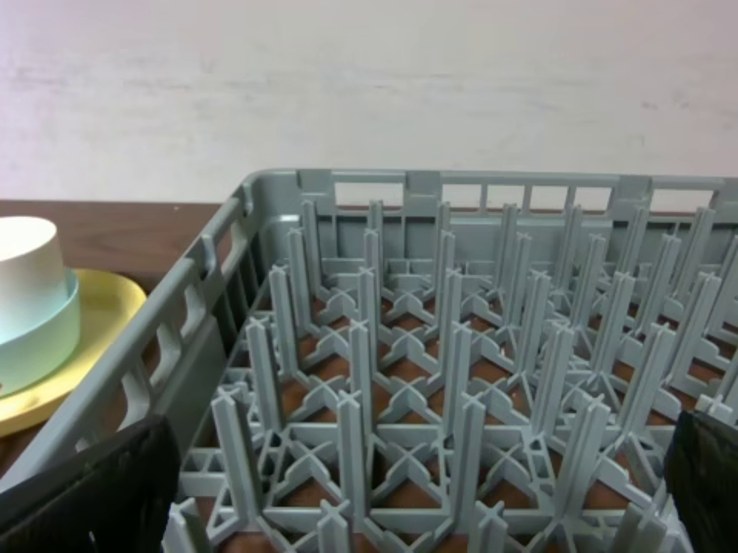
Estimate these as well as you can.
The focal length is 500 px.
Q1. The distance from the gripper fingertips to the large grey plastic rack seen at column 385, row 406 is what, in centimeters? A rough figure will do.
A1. 23 centimeters.

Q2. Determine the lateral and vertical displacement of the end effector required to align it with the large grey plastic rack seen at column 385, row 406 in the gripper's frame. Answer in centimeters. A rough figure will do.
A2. Left by 2 centimeters, down by 14 centimeters.

